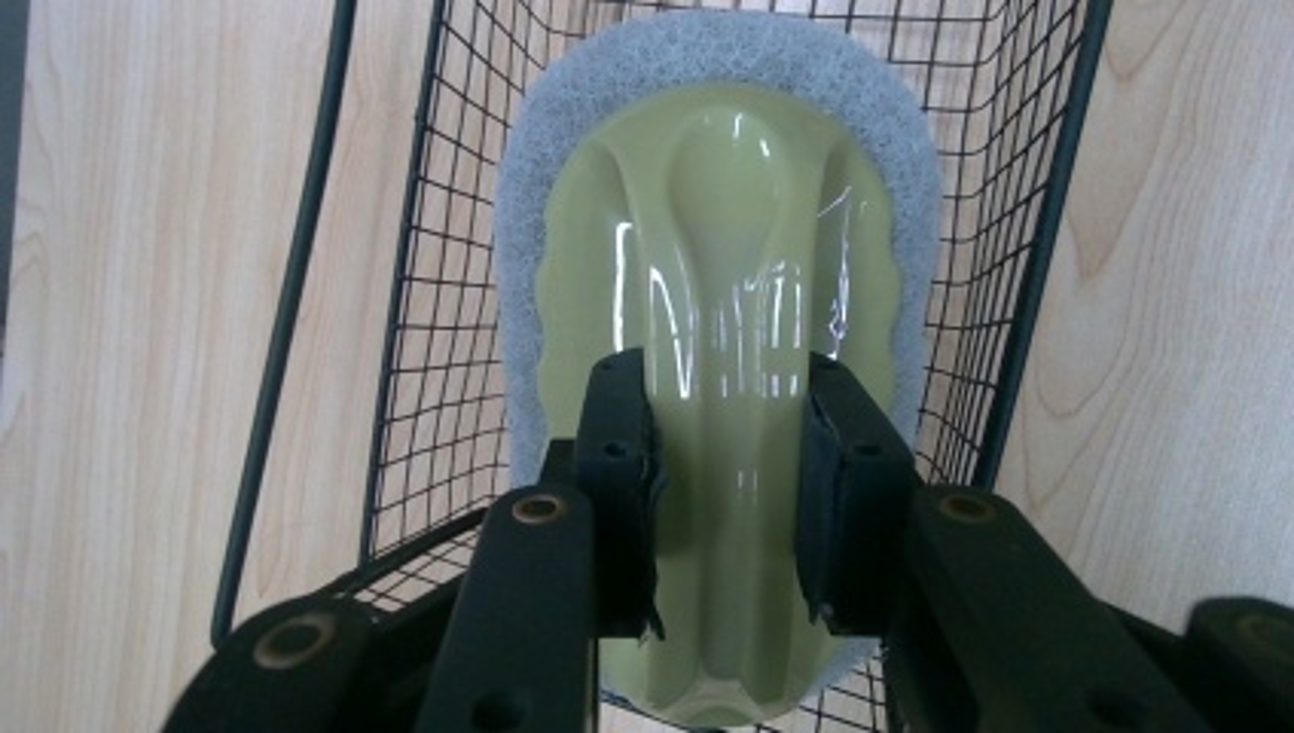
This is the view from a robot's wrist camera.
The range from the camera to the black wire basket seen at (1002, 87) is 19.4 cm.
